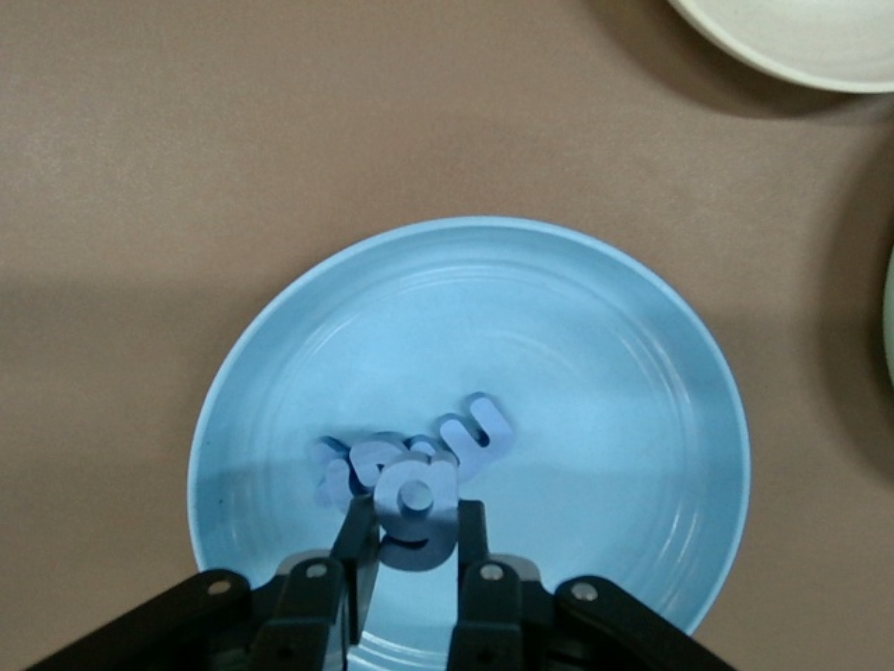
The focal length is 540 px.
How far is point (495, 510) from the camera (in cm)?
21.3
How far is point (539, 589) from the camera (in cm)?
12.2
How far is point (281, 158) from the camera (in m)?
0.188
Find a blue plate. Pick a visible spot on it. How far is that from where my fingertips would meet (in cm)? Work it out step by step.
Where the fingertips would meet: at (417, 546), depth ~ 16.4 cm
Blue plate: at (619, 485), depth ~ 21.5 cm
Ahead = object depth - fingertip depth = 21.5 - 16.4 = 5.1 cm
Right of the fingertips ~ 7.7 cm
Down from the fingertips ~ -0.5 cm
Distance = sqrt(ahead**2 + right**2 + down**2) = sqrt(5.1**2 + 7.7**2 + (-0.5)**2) = 9.2 cm
